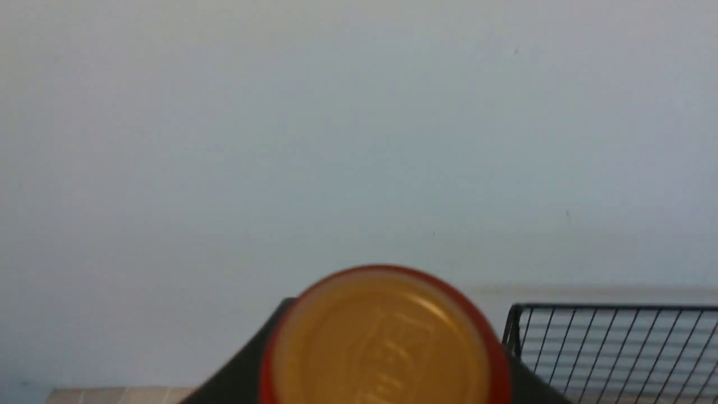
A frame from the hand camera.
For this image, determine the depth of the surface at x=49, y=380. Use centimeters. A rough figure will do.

Depth: 56 cm.

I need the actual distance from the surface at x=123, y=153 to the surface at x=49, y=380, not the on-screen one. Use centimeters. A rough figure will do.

33 cm or so.

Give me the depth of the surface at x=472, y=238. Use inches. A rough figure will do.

The surface at x=472, y=238 sits about 17 in away.

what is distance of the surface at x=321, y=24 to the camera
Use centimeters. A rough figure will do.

32 cm.

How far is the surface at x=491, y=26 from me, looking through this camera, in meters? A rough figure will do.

It's about 0.32 m away.

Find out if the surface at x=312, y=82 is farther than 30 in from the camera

No.

